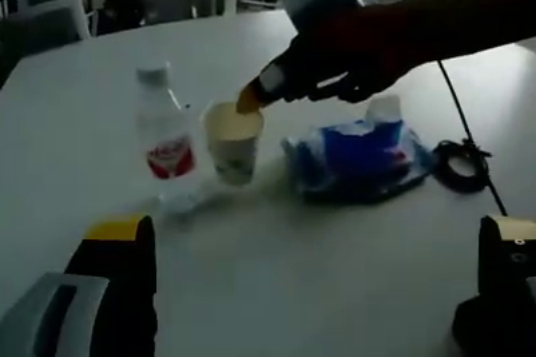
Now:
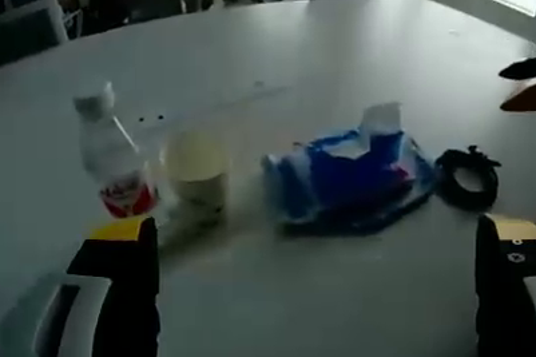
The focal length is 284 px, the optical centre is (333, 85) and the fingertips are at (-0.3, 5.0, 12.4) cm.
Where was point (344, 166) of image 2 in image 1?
[353, 143]
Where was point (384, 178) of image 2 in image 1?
[386, 159]
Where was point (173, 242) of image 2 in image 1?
[202, 206]
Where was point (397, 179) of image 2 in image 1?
[397, 162]
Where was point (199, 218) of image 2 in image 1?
[225, 187]
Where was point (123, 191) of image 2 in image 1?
[170, 152]
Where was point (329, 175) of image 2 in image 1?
[340, 152]
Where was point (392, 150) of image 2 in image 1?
[393, 136]
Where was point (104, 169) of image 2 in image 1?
[156, 131]
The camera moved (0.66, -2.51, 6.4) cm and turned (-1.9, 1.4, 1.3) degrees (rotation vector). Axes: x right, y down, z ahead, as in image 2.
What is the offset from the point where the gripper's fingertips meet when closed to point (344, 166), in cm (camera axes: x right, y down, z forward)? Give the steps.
In image 1: (353, 143)
Lens distortion: small
With the camera's turn undone = (353, 143) rotated by (1.9, -1.4, -1.3) degrees = (347, 133)
Shift in y = 133 − 166 = -33 px
Pixels from centre = 133 − 85 = 48 px
Depth = (focal length × move down − pixels from centre × move ahead) / shift = (284 × (-2.51) − 48 × 6.4) / (-33) = (-712.84 − 307.2) / (-33) = -1020.04 / (-33) = 30.9 cm
Right of the camera ≈ 1.3 cm
Down from the camera ≈ 9.1 cm
From the fingertips = (right, down, depth) − fingertips = (1.3, 9.1, 30.9) − (-0.3, 5.0, 12.4) = (1.6, 4.1, 18.5) cm
If I closed now, would that point be between the fingertips? no
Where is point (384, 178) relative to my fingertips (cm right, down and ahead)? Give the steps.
In image 1: (386, 159)
Lens distortion: too large to triangulate
Depth ≈ 31.7 cm
Right of the camera ≈ 6.0 cm
Down from the camera ≈ 11.0 cm
From the fingertips = (right, down, depth) − fingertips = (6.0, 11.0, 31.7) − (-0.3, 5.0, 12.4) = (6.3, 6.0, 19.3) cm
If I closed now, would that point be between the fingertips? no
